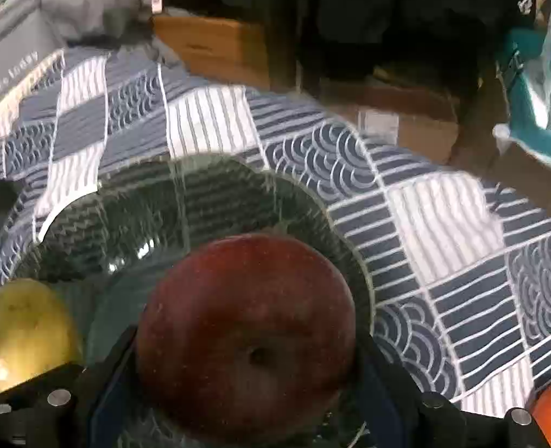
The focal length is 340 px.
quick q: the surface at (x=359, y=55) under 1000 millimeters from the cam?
yes
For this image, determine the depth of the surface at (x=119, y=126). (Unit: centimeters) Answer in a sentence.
The distance from the camera to the surface at (x=119, y=126) is 29.4 centimeters.
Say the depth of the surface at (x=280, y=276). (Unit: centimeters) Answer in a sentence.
The surface at (x=280, y=276) appears at a camera distance of 8.6 centimeters.
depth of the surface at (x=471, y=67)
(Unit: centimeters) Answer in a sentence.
Relative to the camera, the surface at (x=471, y=67) sits at a depth of 47.7 centimeters.
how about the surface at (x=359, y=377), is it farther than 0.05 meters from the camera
yes
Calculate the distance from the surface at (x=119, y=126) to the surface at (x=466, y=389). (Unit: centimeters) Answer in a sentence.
distance from the surface at (x=119, y=126) to the surface at (x=466, y=389) is roughly 35.3 centimeters
